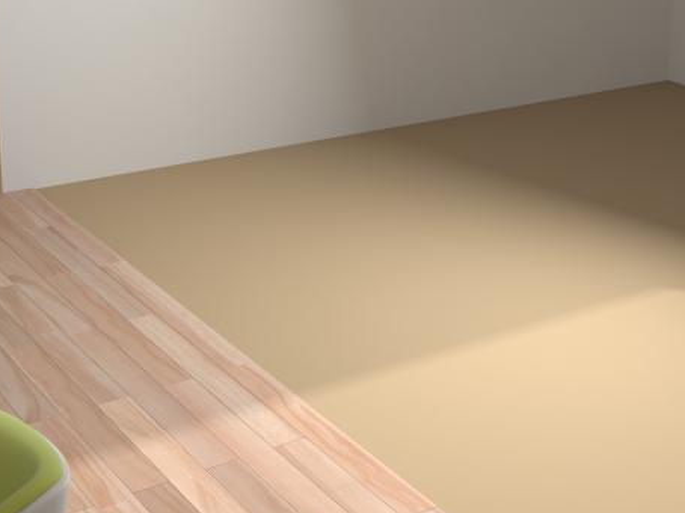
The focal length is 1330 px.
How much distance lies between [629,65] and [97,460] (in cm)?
393

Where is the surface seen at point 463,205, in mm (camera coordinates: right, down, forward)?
(432, -179, 4731)

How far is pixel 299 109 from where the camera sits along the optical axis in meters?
5.37

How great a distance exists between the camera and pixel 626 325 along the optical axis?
3790 millimetres

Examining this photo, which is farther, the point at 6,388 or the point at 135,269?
the point at 135,269

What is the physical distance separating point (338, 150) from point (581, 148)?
99 centimetres

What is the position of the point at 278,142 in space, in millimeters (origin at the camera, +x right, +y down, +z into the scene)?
(-255, -459, 5369)

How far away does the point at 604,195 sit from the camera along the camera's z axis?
484 centimetres

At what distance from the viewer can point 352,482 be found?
3040 millimetres

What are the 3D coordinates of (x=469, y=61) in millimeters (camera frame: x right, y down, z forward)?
(554, -853, 5751)

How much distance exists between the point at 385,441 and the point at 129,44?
225 cm

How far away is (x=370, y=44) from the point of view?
17.9ft

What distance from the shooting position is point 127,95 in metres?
4.96

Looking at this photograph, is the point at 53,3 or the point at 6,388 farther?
the point at 53,3

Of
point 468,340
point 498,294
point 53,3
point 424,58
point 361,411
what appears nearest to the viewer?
point 361,411

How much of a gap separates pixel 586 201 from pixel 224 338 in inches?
64.8

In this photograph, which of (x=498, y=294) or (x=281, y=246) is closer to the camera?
(x=498, y=294)

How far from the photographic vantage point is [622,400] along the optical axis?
3.37 meters

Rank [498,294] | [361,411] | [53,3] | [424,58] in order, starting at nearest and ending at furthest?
[361,411] → [498,294] → [53,3] → [424,58]

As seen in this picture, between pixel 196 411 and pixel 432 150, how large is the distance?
7.42 feet

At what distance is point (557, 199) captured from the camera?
4.79 metres

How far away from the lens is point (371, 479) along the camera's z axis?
3.05 metres

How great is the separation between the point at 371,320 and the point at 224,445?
2.53 ft
